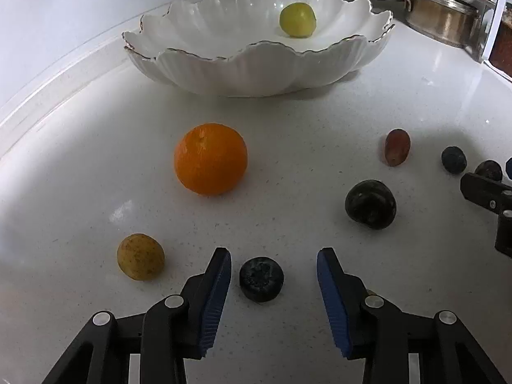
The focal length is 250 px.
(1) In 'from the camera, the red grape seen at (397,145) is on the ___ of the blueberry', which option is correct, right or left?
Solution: right
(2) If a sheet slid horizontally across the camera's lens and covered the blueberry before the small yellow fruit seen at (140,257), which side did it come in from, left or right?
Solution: right
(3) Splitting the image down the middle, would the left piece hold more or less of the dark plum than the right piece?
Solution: less
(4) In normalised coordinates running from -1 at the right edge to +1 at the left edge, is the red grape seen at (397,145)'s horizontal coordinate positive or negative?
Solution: negative
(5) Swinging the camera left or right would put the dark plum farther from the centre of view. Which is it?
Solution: left
